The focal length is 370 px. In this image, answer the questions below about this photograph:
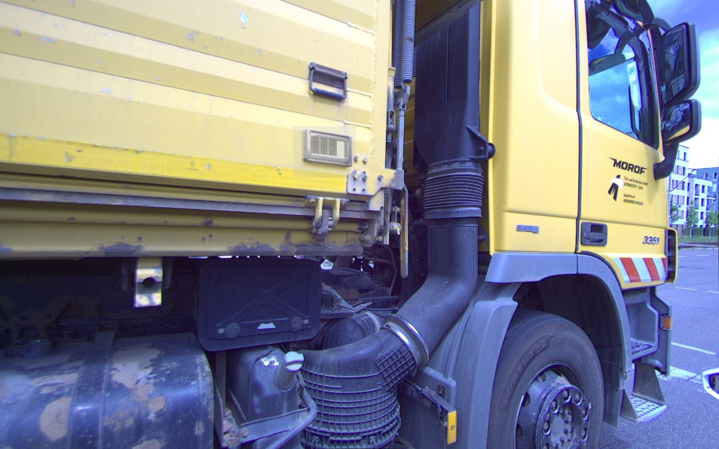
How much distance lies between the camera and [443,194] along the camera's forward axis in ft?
5.27

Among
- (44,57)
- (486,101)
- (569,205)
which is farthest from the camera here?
(569,205)

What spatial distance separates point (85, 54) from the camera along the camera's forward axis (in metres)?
1.07

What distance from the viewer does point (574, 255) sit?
1800 millimetres

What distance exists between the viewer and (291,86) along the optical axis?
1.15 metres

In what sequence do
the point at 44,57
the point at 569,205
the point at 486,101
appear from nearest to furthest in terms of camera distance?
the point at 44,57 < the point at 486,101 < the point at 569,205

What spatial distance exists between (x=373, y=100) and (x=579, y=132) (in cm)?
120

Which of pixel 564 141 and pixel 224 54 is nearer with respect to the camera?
pixel 224 54

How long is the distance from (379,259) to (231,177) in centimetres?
149

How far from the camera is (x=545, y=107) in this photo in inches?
61.6

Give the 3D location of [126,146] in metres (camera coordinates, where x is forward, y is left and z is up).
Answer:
(1.13, 0.73, 0.24)

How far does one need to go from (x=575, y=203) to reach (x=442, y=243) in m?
0.74

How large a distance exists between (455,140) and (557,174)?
0.55 m

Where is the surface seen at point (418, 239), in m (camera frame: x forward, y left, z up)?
(1.94, -0.29, -0.06)

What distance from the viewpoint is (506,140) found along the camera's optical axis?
1.46 metres

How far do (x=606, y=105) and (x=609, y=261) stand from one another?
33.5 inches

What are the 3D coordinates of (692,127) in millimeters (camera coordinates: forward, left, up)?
(2080, -1863, 542)

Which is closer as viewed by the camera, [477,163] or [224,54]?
[224,54]

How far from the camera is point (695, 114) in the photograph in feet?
6.81

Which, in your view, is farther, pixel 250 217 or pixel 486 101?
pixel 486 101

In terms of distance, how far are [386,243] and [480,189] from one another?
1056 mm

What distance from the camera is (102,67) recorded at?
1.08 meters

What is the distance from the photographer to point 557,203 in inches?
63.8
